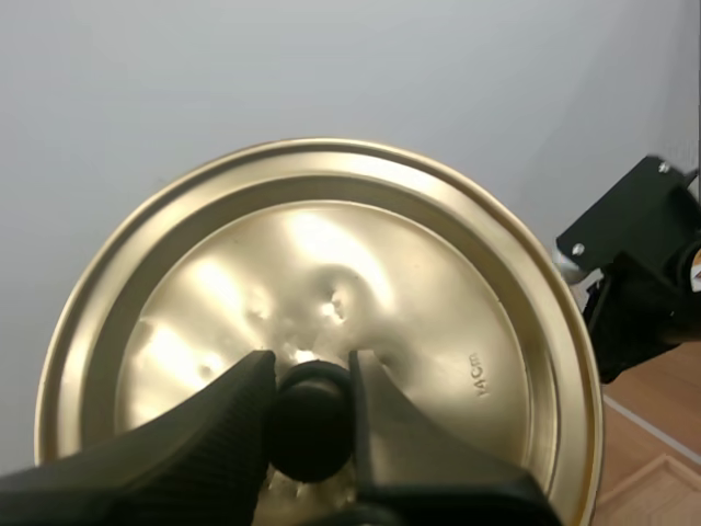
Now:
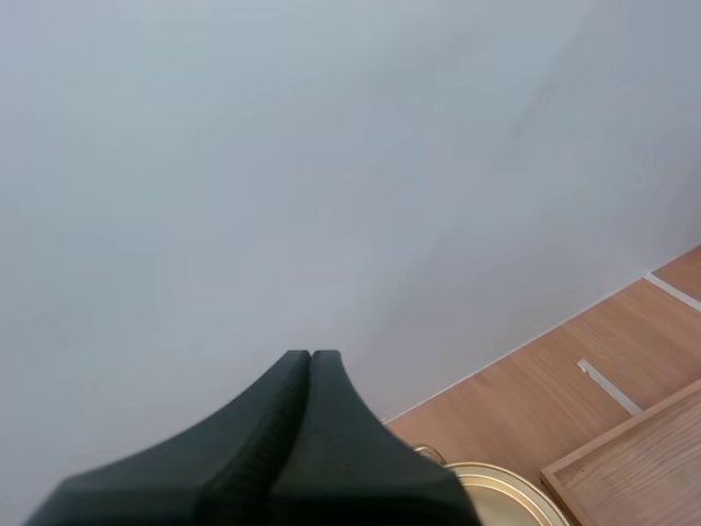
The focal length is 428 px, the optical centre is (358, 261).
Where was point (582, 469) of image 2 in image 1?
out of view
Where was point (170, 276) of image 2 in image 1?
hidden
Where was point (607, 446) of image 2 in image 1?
out of view
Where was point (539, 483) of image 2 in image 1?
out of view
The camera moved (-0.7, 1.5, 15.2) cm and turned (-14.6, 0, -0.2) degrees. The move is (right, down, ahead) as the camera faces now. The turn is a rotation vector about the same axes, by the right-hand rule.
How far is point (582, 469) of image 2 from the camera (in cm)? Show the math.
In image 1: out of view, so can't triangulate
Depth ≈ 43.0 cm
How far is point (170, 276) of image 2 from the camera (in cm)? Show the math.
In image 1: hidden, so can't triangulate
Depth ≈ 34.2 cm
